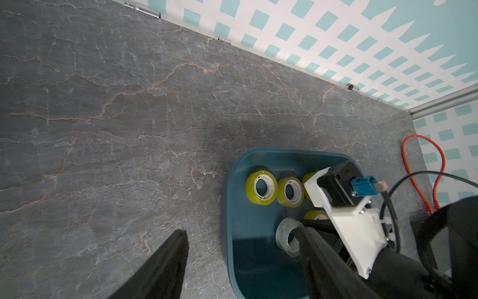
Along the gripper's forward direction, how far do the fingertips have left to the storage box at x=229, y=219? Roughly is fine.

around 6cm

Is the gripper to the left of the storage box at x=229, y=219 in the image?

nope

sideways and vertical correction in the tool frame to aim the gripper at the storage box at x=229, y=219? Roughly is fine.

left: 1cm, down: 6cm

